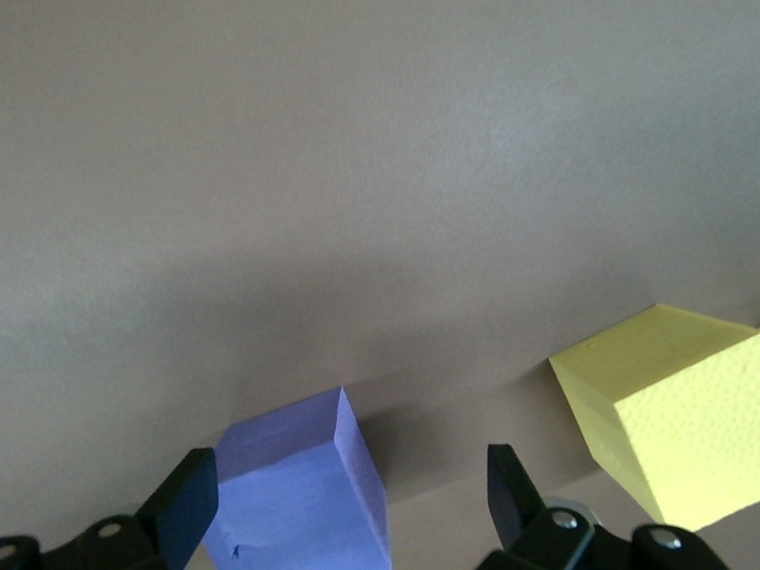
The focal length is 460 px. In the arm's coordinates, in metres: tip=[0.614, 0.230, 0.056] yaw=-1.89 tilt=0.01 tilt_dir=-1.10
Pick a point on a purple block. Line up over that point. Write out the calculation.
Purple block: pixel (302, 493)
Spot straight below the gripper: (358, 396)
Gap right in the image ~ -0.019 m
Gap up in the image ~ -0.017 m
Image right, in the arm's axes = (cos(yaw), sin(yaw)) = (cos(-1.89), sin(-1.89)) = (-0.314, -0.949)
Image up, in the arm's axes = (-sin(yaw), cos(yaw)) = (0.949, -0.314)
Move = gap right * image right + gap up * image up = -0.019 * (-0.314, -0.949) + (-0.017) * (0.949, -0.314) = (-0.010, 0.023) m
New position = tip + move = (0.614, 0.230) + (-0.010, 0.023) = (0.604, 0.253) m
Length of the move = sqrt((-0.010)**2 + 0.023**2) = 0.025 m
Already lined up (within 0.02 m)? 0.025 >= 0.02, so no
